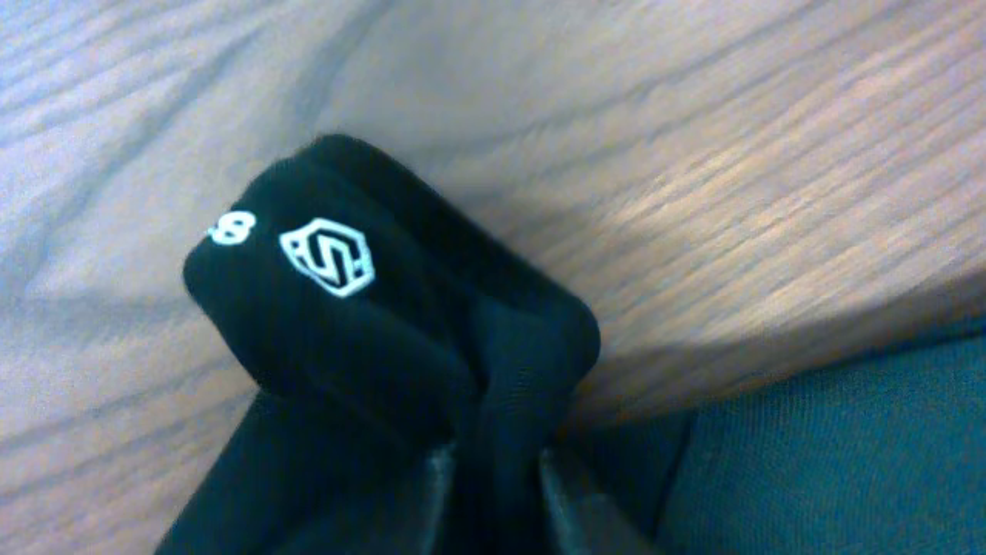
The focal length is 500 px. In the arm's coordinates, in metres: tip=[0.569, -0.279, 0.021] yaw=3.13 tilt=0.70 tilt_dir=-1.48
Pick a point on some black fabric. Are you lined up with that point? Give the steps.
Black fabric: at (405, 370)
Where the gripper would land if it went straight down: (500, 446)
Offset right in the picture: about -0.021 m
Offset up in the picture: about 0.017 m
Picture right, in the arm's axes = (cos(yaw), sin(yaw)) = (cos(3.13), sin(3.13)) = (-1.000, 0.012)
Picture up, in the arm's axes = (-sin(yaw), cos(yaw)) = (-0.012, -1.000)
Move = offset right * picture right + offset up * picture up = -0.021 * (-1.000, 0.012) + 0.017 * (-0.012, -1.000) = (0.021, -0.017) m
New position = tip + move = (0.569, -0.279) + (0.021, -0.017) = (0.590, -0.296) m
Length of the move = sqrt(0.021^2 + (-0.017)^2) = 0.027 m
Lined up (within 0.02 m)? 0.027 >= 0.02, so no
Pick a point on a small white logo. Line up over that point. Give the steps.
Small white logo: at (231, 230)
Where the gripper would land if it went straight down: (500, 446)
Offset right in the picture: about -0.064 m
Offset up in the picture: about 0.048 m
Picture right, in the arm's axes = (cos(yaw), sin(yaw)) = (cos(3.13), sin(3.13)) = (-1.000, 0.012)
Picture up, in the arm's axes = (-sin(yaw), cos(yaw)) = (-0.012, -1.000)
Move = offset right * picture right + offset up * picture up = -0.064 * (-1.000, 0.012) + 0.048 * (-0.012, -1.000) = (0.063, -0.049) m
New position = tip + move = (0.569, -0.279) + (0.063, -0.049) = (0.632, -0.328) m
Length of the move = sqrt(0.063^2 + (-0.049)^2) = 0.080 m
Lined up before the move (within 0.02 m)? 0.080 >= 0.02, so no
